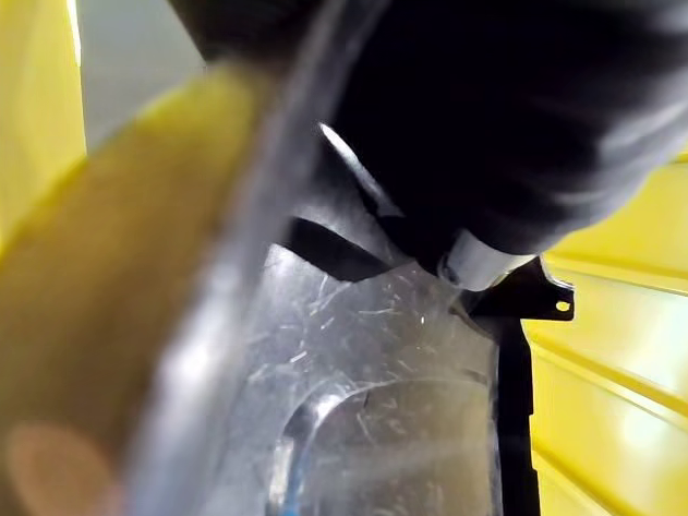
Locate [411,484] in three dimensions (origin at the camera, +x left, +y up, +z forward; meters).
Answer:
(-0.025, -0.084, 0.121)

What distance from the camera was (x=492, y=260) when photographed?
0.275 ft

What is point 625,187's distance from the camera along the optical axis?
6.3 cm

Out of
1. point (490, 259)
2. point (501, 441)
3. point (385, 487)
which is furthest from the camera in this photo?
point (501, 441)

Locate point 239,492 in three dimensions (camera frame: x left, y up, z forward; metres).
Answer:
(0.029, -0.064, 0.090)

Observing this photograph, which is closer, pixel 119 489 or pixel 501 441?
pixel 119 489

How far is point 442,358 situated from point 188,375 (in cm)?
9.4

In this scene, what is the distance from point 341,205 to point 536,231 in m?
0.045

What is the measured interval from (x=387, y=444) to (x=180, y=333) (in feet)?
0.261

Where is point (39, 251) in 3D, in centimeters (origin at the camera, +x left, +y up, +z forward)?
(7.2, 0.1, 8.2)

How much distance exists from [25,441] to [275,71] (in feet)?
0.269

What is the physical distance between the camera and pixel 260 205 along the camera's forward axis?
0.078m

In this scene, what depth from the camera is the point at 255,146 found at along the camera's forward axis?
0.071 meters

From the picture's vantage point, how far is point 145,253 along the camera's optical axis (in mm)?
78

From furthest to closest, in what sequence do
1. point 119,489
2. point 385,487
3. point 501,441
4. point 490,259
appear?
point 501,441 → point 385,487 → point 490,259 → point 119,489

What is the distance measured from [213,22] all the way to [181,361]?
69mm

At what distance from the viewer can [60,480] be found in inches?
2.39

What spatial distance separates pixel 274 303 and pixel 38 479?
5.5 cm

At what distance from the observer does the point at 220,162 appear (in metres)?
0.075

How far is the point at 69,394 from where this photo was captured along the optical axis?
0.212ft

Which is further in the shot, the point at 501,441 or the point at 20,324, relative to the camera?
the point at 501,441

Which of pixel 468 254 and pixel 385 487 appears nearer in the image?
pixel 468 254

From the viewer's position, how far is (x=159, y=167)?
92 millimetres
